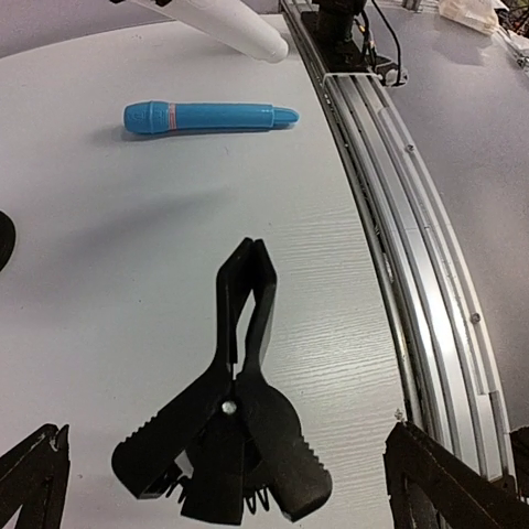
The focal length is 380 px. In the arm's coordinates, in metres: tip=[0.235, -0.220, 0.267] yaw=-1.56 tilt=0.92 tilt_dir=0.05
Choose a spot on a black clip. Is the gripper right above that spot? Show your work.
Black clip: at (236, 429)
Going straight down, the gripper lands at: (226, 452)
Gap right in the picture ≈ 0.004 m
Gap up in the picture ≈ 0.007 m
Picture right, in the arm's axes = (cos(yaw), sin(yaw)) = (cos(-1.56), sin(-1.56)) = (0.011, -1.000)
Picture up, in the arm's axes = (-sin(yaw), cos(yaw)) = (1.000, 0.011)
Move = gap right × picture right + gap up × picture up = 0.004 × (0.011, -1.000) + 0.007 × (1.000, 0.011) = (0.007, -0.004) m
Target = tip + move = (0.235, -0.220) + (0.007, -0.004) = (0.242, -0.224) m
Distance to move = √(0.007² + (-0.004)²) = 0.008 m
Lined up (within 0.02 m)? 0.008 < 0.02, so yes
